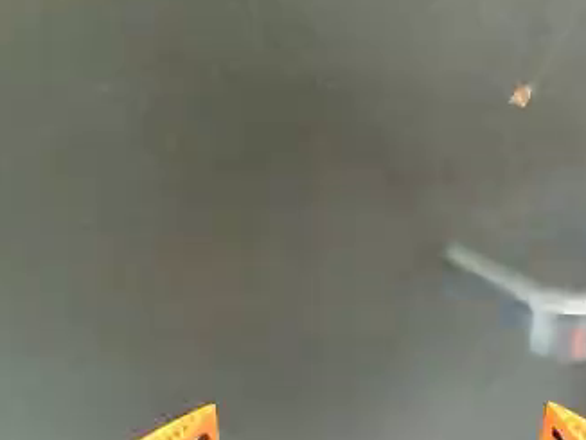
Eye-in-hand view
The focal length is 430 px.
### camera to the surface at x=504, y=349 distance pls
200 millimeters

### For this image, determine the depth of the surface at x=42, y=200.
159 millimeters

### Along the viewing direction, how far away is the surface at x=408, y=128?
152 millimeters

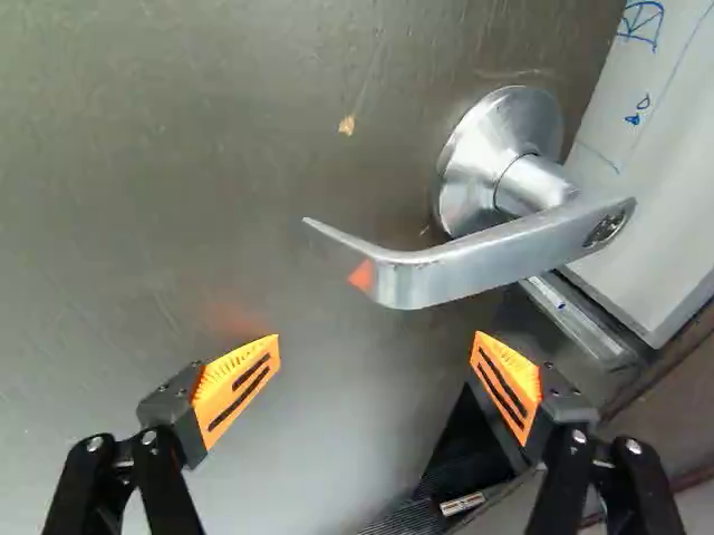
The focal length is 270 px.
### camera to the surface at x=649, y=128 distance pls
393 millimeters

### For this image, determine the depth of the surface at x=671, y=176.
383 millimeters

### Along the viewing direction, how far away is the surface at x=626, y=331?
459 millimeters

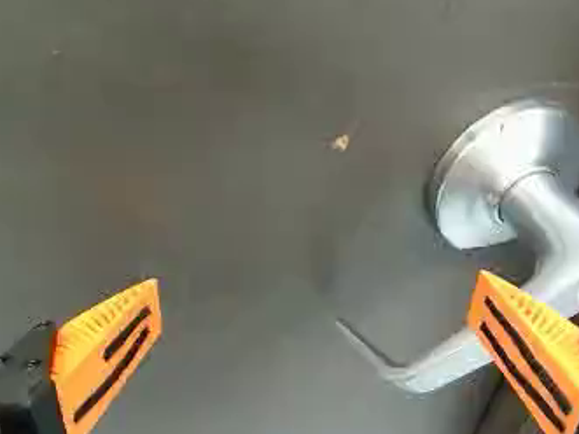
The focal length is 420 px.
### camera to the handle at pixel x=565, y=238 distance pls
163 millimeters

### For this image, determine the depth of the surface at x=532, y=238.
180 millimeters

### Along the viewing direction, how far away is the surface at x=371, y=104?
172 millimeters

